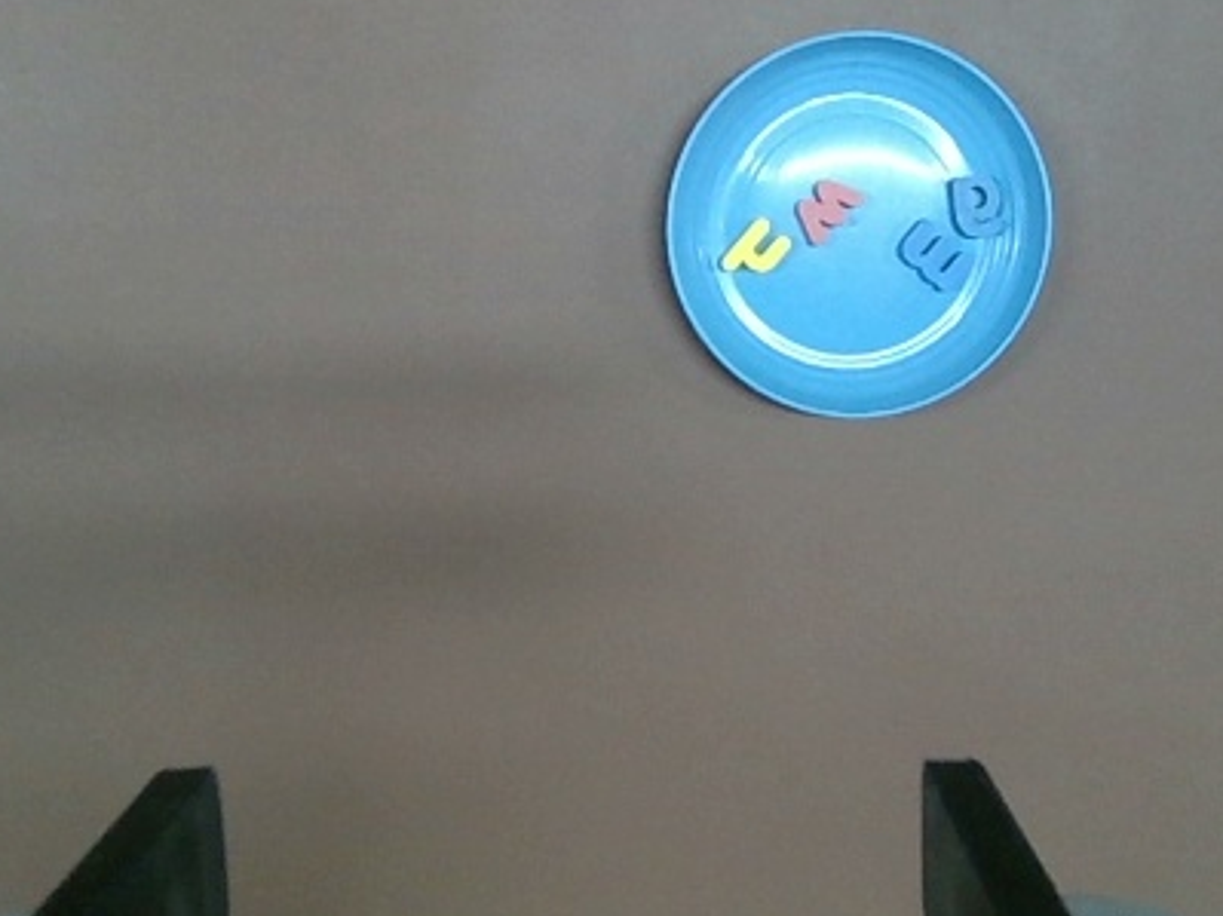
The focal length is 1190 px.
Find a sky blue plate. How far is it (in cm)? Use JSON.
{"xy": [862, 206], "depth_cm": 62.3}
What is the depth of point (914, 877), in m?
0.67
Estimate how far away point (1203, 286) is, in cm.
63.3
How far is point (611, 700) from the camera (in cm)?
66.2
